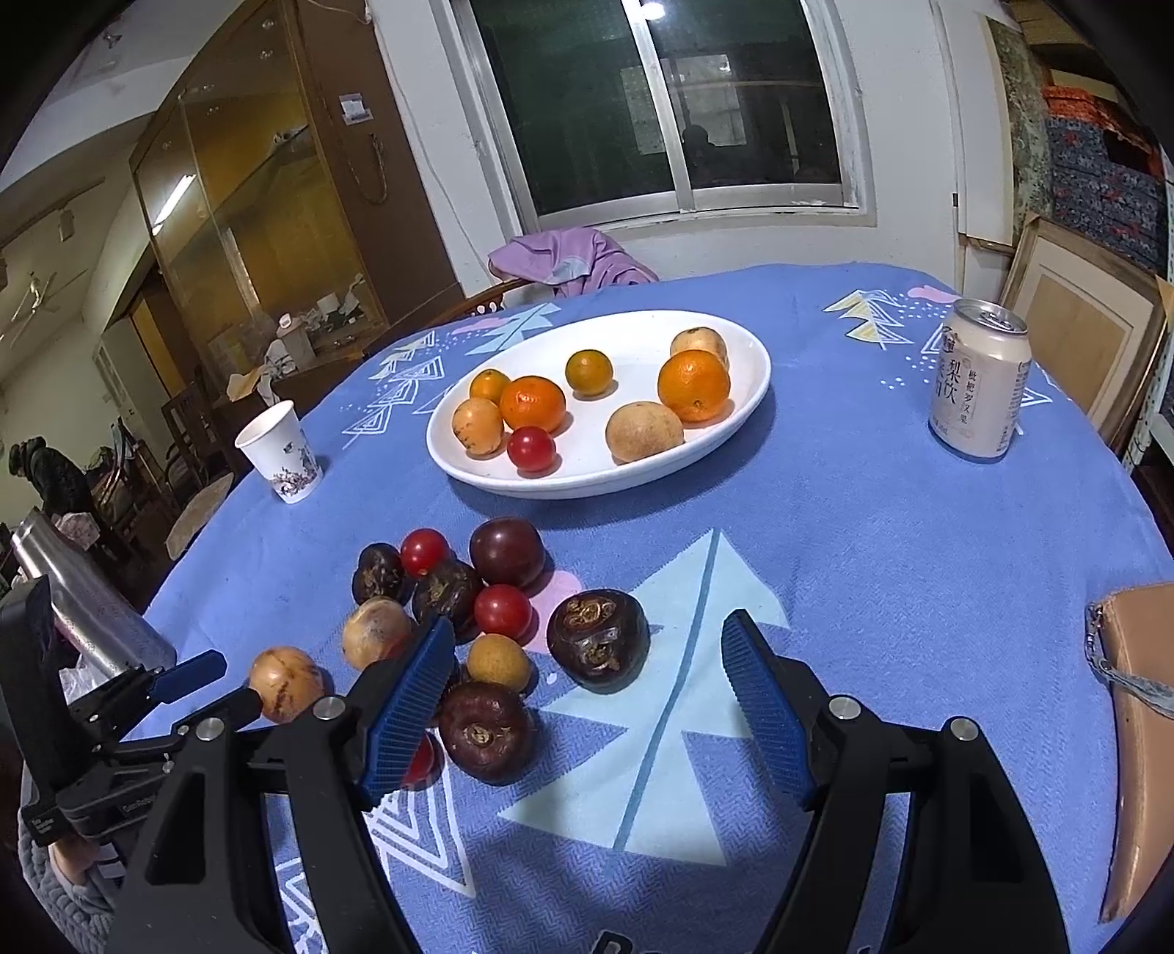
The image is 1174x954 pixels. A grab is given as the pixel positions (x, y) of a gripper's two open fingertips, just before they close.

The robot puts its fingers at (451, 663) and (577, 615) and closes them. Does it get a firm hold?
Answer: No

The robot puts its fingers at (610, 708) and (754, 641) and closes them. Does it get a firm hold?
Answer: No

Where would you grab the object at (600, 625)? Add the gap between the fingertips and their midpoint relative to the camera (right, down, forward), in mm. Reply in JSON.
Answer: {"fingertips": [[534, 674], [669, 613]], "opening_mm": 66, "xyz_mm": [5, 64, 192]}

